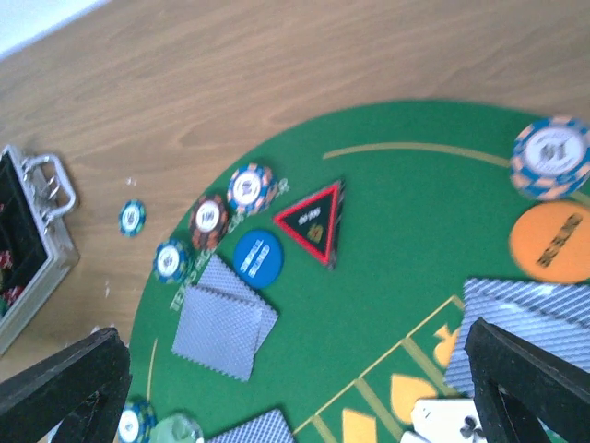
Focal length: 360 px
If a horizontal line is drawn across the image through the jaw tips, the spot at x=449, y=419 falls below it.
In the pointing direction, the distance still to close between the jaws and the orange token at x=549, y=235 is 12 cm.
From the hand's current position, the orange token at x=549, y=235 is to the right.
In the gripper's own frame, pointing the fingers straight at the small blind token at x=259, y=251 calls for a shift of 3 cm to the left and 8 cm down.
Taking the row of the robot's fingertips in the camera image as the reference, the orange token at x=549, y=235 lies above it.
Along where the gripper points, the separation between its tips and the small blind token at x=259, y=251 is 19 cm.
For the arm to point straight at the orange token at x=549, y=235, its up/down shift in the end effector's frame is 3 cm down.
